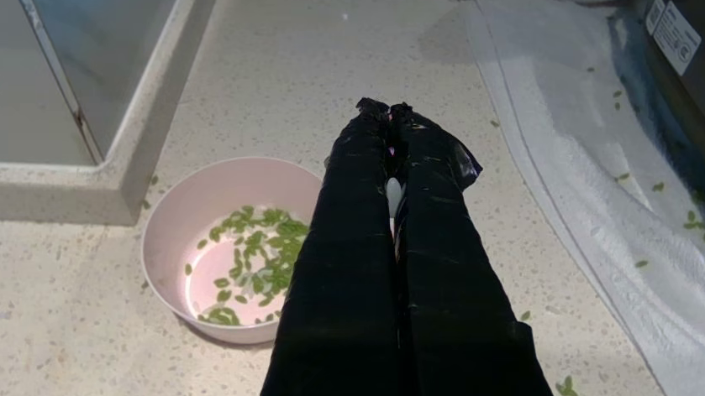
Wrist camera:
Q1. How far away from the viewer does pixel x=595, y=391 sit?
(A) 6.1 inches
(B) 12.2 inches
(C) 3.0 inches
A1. B

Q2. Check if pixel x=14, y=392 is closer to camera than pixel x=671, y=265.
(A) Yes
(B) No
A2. A

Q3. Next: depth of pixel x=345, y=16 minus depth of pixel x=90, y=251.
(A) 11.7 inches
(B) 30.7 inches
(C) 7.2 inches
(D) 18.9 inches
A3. C

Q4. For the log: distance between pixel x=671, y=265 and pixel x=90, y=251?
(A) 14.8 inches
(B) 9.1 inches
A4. A

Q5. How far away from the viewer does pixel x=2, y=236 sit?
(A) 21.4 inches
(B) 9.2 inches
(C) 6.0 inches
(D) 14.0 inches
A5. D

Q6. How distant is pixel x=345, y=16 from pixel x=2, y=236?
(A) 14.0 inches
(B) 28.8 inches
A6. A

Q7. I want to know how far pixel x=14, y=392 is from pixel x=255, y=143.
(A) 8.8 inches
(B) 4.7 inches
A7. A

